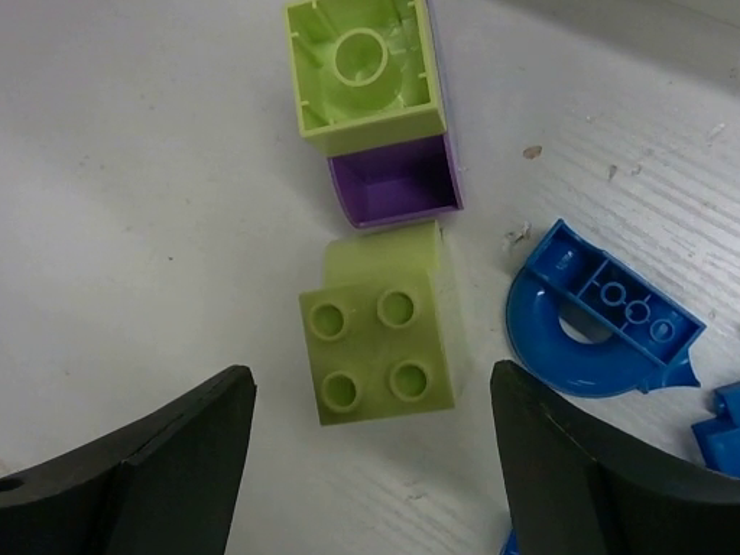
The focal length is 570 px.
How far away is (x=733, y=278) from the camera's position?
0.16 meters

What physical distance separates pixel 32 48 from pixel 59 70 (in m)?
0.01

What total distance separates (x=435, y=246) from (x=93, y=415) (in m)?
0.15

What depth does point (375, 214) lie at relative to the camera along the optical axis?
0.557ft

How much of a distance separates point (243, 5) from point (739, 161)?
0.550 ft

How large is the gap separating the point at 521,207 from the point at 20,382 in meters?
0.19

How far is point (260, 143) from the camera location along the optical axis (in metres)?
0.20

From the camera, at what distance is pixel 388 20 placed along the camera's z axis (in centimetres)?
12.8

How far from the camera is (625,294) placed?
15.1 centimetres

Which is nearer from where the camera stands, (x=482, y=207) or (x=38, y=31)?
(x=482, y=207)

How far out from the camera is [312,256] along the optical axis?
0.632 ft

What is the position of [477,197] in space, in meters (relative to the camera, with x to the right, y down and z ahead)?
(0.034, -0.025, 0.180)

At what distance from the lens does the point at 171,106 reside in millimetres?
207

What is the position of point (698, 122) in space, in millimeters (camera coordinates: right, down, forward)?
(97, -46, 166)

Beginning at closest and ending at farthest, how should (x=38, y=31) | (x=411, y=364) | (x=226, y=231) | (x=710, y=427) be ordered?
(x=411, y=364) → (x=710, y=427) → (x=226, y=231) → (x=38, y=31)

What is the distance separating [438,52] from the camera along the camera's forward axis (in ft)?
0.60

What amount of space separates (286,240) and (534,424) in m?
0.12

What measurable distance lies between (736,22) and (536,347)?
0.11 m

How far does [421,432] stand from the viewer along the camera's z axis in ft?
0.60

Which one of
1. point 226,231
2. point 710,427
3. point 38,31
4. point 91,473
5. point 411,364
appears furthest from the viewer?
point 38,31

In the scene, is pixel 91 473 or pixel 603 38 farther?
pixel 603 38

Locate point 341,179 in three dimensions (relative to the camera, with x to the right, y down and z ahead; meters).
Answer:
(-0.007, -0.026, 0.154)

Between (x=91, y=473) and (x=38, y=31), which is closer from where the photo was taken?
(x=91, y=473)
